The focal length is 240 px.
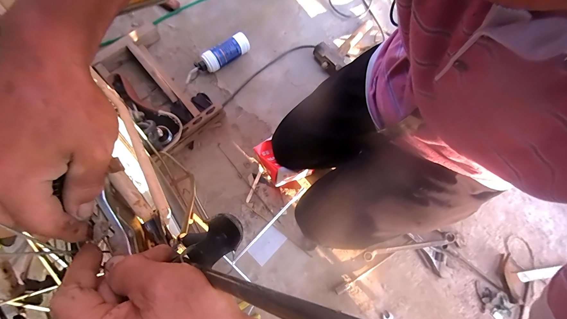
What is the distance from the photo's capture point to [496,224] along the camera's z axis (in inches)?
31.19

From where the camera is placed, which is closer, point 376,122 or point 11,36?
point 11,36

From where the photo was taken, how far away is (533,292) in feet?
2.420

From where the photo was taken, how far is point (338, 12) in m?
0.979

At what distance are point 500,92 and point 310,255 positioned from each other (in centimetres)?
59.6

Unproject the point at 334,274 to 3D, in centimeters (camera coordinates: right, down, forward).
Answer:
(14.2, 32.2, 68.4)

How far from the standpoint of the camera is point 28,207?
15.5 cm

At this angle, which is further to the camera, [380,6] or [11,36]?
[380,6]

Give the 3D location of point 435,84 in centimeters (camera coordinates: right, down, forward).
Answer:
(17.6, -8.7, 28.4)

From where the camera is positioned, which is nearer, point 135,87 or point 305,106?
point 305,106

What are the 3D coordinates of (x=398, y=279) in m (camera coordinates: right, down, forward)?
(0.333, 0.346, 0.707)

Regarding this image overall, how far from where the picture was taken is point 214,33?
2.878ft

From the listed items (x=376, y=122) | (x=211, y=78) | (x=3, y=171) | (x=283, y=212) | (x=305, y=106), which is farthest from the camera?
(x=211, y=78)

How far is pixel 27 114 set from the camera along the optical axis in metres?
0.147

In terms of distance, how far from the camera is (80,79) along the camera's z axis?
0.550 ft

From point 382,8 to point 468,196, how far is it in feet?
3.045

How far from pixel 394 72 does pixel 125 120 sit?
0.491m

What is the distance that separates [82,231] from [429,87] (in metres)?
0.379

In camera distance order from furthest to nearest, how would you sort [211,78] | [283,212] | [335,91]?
[211,78] > [283,212] > [335,91]

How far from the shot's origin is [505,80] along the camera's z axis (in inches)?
8.14

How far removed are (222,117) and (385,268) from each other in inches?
25.96

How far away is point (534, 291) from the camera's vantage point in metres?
0.741

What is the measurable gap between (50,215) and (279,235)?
1.884 ft
